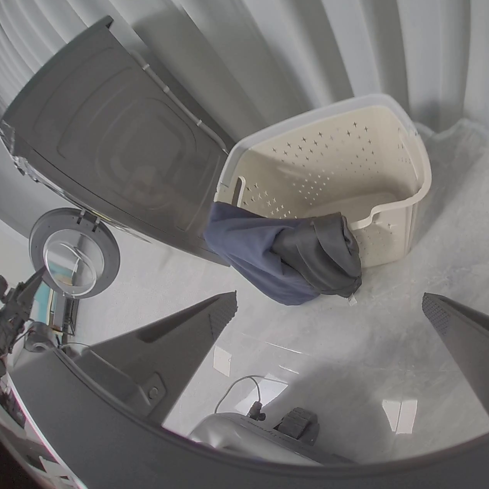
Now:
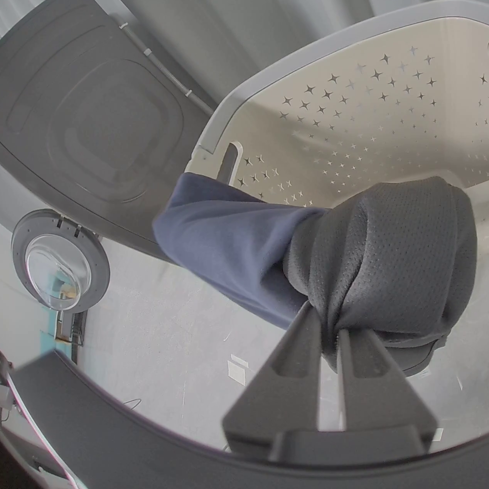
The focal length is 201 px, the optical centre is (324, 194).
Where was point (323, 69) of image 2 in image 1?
[298, 134]
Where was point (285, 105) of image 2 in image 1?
[273, 152]
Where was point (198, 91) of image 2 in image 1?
[206, 119]
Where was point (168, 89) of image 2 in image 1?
[184, 120]
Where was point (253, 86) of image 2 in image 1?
[252, 140]
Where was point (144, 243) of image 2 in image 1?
[169, 238]
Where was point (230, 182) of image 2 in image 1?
[238, 204]
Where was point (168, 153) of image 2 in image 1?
[186, 172]
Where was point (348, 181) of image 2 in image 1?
[317, 197]
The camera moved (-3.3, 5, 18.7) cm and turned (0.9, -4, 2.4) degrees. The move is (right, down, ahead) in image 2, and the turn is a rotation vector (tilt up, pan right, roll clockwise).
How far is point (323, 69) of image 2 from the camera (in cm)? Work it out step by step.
Same point in image 1: (298, 134)
Lens distortion: too large to triangulate
Depth ≈ 25.5 cm
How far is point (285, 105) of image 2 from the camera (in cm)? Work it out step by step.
Same point in image 1: (273, 152)
Lens distortion: too large to triangulate
Depth ≈ 29.8 cm
